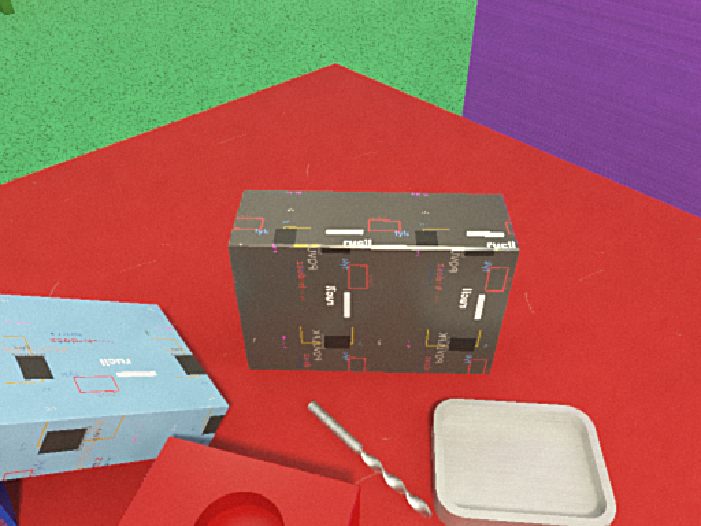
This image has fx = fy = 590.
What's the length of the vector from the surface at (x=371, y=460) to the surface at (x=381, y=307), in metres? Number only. 0.068
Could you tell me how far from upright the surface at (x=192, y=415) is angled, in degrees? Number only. 1
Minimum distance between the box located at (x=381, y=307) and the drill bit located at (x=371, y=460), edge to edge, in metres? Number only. 0.021
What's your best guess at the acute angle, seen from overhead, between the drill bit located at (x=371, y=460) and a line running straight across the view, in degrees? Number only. 46
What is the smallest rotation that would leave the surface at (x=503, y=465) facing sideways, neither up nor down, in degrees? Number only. 90
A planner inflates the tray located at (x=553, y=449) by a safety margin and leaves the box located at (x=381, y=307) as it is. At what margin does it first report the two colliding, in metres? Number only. 0.024
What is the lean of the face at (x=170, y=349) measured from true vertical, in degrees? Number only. 55
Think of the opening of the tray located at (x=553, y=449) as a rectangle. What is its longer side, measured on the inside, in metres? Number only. 0.065
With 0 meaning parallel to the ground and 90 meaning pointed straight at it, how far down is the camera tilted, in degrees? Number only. 41
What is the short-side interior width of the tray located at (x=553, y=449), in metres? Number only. 0.050
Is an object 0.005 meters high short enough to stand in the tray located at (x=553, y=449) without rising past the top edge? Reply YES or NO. YES
